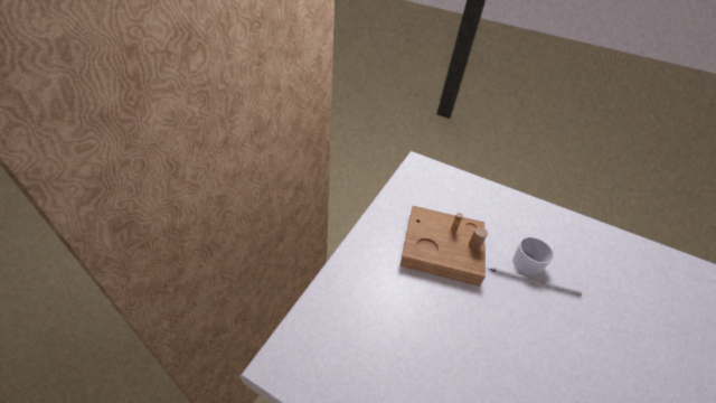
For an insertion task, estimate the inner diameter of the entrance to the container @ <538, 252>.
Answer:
5.0cm
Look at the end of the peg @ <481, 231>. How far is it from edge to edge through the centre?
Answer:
2.0cm
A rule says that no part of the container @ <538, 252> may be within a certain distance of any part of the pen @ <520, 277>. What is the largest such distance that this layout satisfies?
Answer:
0.7cm
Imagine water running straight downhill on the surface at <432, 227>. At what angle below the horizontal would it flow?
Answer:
0°
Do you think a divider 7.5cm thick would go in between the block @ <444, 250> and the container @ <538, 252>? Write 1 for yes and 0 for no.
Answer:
0
